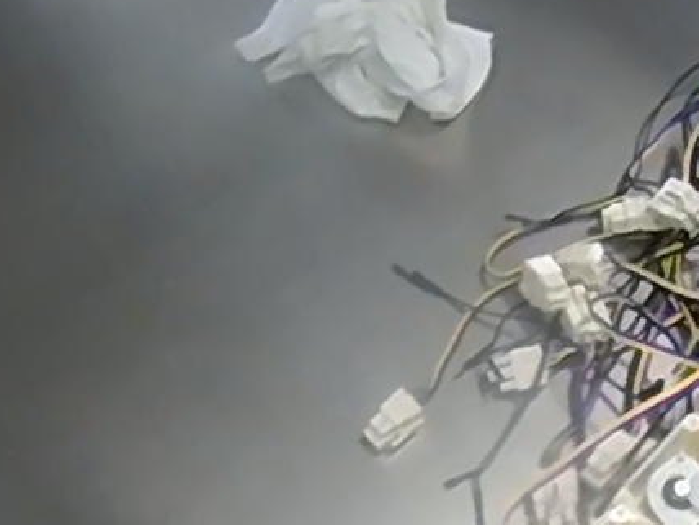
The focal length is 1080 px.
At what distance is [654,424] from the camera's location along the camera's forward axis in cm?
58.5

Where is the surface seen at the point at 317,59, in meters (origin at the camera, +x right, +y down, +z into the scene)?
(-0.021, -0.135, 0.729)

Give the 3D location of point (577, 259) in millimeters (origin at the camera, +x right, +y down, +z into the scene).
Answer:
(133, -2, 626)

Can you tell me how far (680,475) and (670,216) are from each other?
0.806 feet

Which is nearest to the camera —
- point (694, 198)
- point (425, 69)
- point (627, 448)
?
point (627, 448)

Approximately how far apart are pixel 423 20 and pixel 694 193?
227mm

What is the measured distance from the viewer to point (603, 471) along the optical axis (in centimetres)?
55.7

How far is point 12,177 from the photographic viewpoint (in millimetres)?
1045

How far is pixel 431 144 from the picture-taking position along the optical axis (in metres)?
0.75

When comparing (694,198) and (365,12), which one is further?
(365,12)

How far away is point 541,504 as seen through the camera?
1.852ft

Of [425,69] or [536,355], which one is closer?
[536,355]

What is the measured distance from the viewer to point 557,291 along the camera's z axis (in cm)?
61.2

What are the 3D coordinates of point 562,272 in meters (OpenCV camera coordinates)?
(0.123, 0.006, 0.621)

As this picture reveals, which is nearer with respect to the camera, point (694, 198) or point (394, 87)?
point (694, 198)

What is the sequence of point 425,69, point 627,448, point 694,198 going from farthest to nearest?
point 425,69
point 694,198
point 627,448

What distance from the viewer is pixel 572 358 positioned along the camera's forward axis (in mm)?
619

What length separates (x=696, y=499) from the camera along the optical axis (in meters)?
0.41

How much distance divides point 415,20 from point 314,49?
7.2 cm

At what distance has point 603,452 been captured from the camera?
22.06 inches

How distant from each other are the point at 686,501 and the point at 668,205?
0.846ft

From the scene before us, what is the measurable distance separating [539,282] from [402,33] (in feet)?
0.69

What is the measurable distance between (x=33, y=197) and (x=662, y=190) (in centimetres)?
65.0
